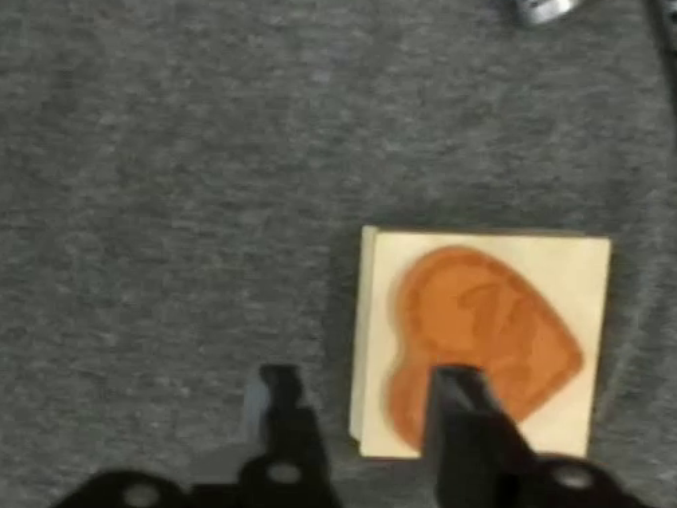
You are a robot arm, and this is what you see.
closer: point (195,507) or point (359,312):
point (195,507)
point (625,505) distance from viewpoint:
5.0 inches
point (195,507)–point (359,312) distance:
4.4 inches
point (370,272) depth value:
8.9 inches
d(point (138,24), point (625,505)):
5.9 inches
